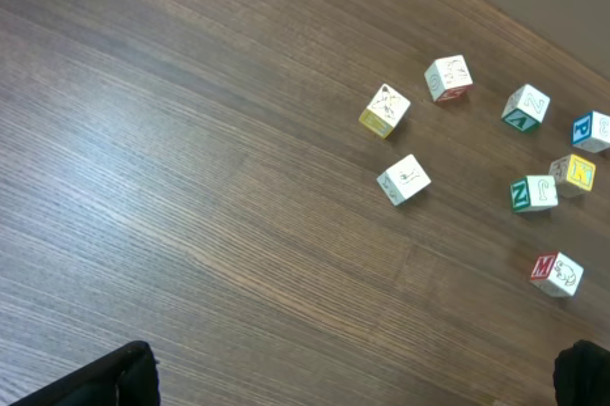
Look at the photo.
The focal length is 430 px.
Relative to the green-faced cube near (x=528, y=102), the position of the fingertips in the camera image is lower.
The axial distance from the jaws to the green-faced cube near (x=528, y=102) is 344 mm.
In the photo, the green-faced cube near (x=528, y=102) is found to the right of the gripper.
